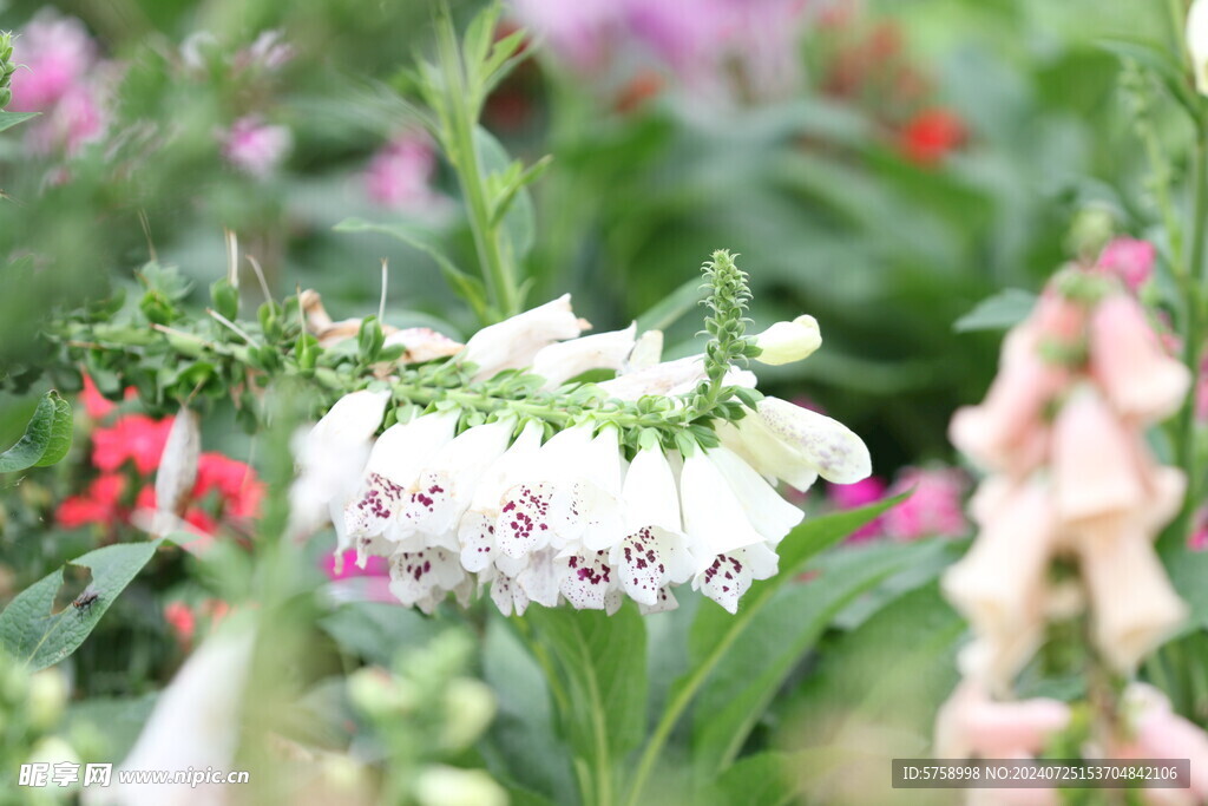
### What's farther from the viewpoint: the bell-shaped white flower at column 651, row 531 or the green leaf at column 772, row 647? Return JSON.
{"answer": "green leaf"}

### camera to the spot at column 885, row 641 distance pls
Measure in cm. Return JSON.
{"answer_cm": 71.6}

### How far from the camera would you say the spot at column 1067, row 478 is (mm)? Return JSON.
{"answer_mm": 428}

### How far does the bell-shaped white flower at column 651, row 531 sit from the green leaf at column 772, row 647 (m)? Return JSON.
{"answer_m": 0.142}

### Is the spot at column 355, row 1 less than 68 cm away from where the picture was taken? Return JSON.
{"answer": true}

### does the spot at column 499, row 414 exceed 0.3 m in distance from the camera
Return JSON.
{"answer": true}

